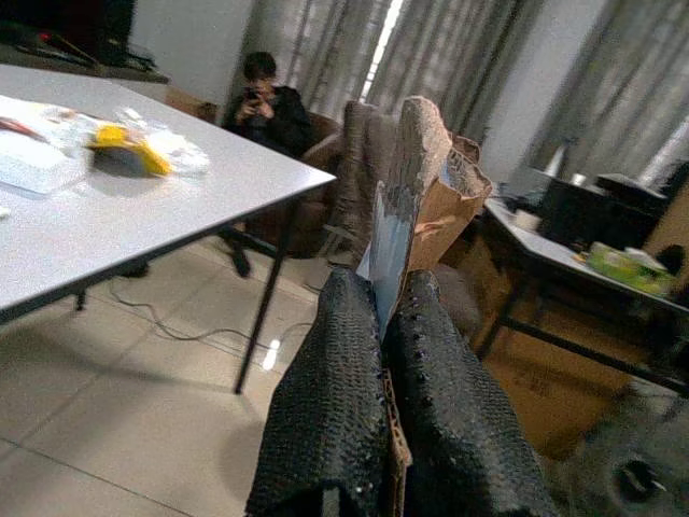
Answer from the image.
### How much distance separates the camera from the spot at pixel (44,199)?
About 479mm.

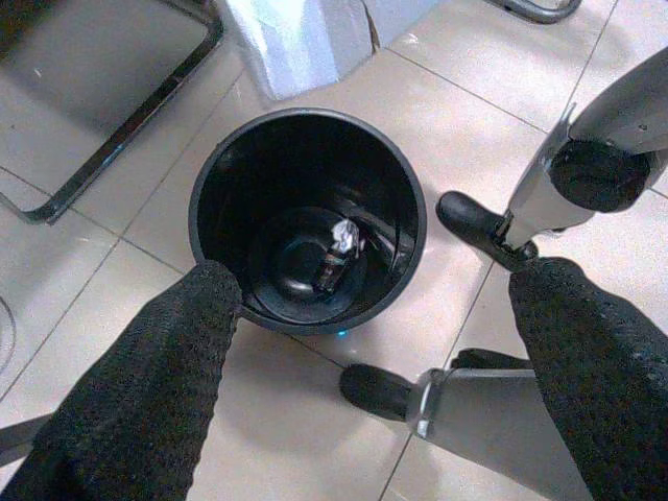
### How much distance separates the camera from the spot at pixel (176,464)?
About 70mm.

